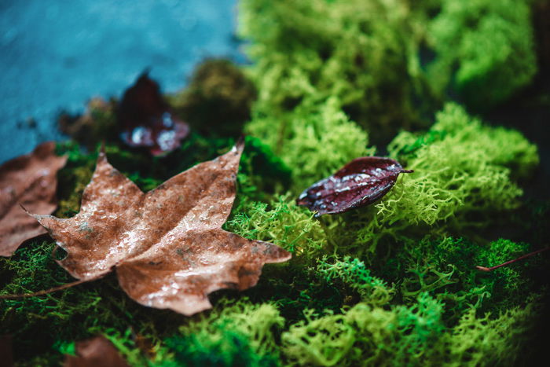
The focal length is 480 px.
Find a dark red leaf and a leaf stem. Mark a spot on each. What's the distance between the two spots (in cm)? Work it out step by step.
Dark red leaf: pixel (352, 185), depth ≈ 17.8 cm
Leaf stem: pixel (513, 261), depth ≈ 16.6 cm
Gap in the image plane ≈ 5.9 cm
Depth gap = 17.8 − 16.6 = 1.2 cm
Distance = √(gap in the image plane² + depth gap²) = √(5.9² + 1.2²) = 6.0 cm
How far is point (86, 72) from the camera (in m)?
0.25
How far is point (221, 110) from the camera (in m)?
0.24
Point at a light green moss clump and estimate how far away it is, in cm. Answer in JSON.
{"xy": [444, 182], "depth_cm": 18.2}
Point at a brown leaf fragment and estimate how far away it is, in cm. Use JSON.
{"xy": [163, 235], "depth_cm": 16.5}
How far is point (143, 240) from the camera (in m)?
0.16
